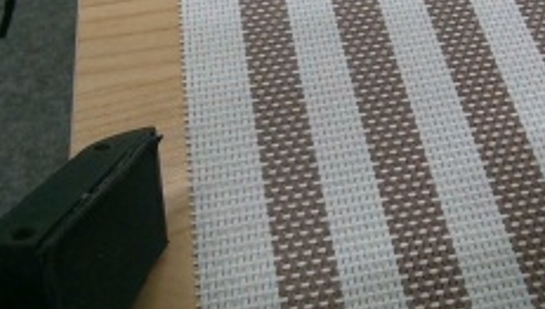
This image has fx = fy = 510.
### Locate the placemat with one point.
x=444, y=116

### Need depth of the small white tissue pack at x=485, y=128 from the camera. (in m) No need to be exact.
I can't find the small white tissue pack in this picture.

